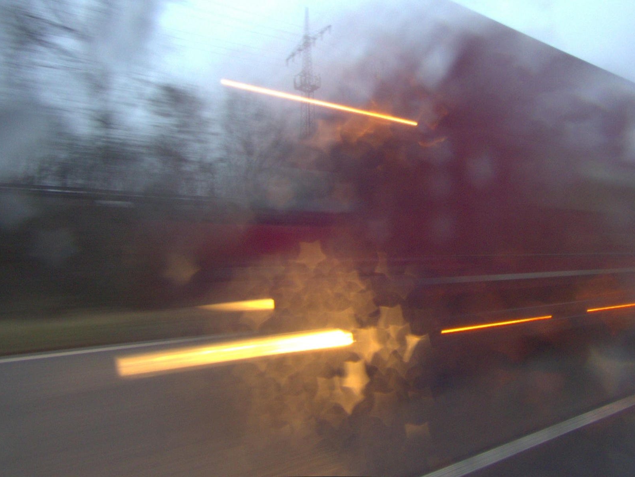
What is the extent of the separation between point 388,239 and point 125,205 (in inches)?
349

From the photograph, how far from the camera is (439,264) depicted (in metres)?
3.65

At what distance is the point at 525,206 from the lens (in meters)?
4.03

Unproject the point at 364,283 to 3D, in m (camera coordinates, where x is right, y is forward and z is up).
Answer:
(0.43, 3.59, -0.40)

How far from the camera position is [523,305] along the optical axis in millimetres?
4195

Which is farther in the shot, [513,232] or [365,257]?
[513,232]

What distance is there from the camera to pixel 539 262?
4.26 metres

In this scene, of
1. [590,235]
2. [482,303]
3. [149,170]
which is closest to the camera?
[482,303]

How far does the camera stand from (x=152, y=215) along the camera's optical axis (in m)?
10.5

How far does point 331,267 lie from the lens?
4.05 metres

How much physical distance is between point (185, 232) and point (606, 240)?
9543 mm

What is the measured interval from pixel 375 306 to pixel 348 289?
35cm

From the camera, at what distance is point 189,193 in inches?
449

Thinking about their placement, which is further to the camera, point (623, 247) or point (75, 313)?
point (75, 313)

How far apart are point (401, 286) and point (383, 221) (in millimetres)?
596

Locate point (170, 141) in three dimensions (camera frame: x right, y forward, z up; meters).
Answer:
(-4.21, 11.38, 2.67)

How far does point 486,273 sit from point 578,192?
5.26 feet

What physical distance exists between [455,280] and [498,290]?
691mm

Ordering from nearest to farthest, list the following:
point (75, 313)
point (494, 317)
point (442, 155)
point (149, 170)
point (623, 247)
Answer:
1. point (442, 155)
2. point (494, 317)
3. point (623, 247)
4. point (75, 313)
5. point (149, 170)

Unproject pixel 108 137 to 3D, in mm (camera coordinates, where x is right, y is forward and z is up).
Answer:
(-6854, 13169, 3195)

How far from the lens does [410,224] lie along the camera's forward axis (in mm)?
3582

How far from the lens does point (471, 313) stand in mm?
3913

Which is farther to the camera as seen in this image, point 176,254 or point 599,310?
point 176,254
